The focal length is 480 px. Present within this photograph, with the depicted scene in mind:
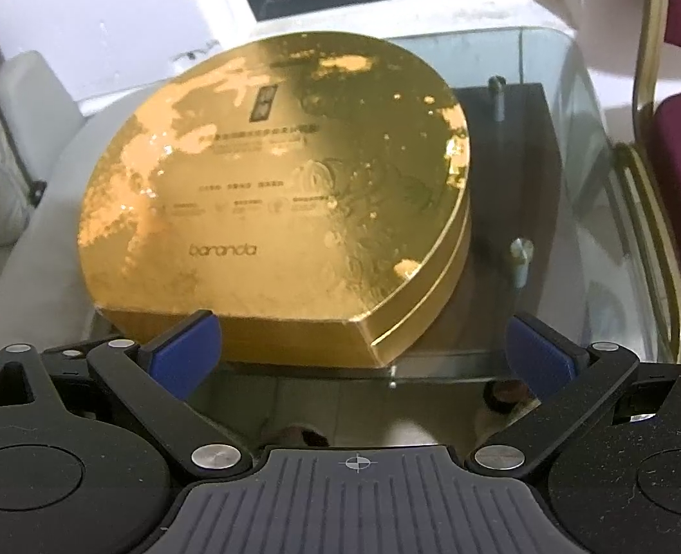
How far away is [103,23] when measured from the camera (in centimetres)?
60.3

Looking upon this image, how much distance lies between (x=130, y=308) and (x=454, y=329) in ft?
0.843

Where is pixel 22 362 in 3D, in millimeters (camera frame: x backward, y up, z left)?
(-80, -19, 63)

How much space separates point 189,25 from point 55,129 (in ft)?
1.064

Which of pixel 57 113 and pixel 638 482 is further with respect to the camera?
pixel 57 113

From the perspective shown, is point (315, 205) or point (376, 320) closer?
point (376, 320)

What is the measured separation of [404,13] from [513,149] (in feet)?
1.007

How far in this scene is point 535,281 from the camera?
398 millimetres

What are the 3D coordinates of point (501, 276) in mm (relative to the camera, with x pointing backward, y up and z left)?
(-408, -1, -141)

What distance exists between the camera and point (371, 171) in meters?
0.348

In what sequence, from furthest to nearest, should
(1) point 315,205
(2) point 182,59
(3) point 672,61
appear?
(2) point 182,59
(3) point 672,61
(1) point 315,205

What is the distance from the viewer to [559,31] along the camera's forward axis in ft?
1.823

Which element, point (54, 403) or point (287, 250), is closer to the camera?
point (54, 403)

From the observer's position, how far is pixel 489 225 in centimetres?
43.9

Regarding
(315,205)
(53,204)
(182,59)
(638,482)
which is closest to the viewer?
(638,482)

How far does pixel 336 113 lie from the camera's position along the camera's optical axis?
38.7 cm

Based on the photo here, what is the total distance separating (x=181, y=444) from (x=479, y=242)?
0.399 meters

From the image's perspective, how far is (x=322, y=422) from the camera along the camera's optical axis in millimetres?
779

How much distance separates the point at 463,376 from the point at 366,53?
30.5 cm

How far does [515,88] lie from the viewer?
0.536 meters

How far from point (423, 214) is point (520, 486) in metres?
0.277

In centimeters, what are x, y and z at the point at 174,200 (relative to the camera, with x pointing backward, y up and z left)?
(-38.0, 6.1, 13.9)

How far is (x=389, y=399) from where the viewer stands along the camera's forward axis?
775 millimetres
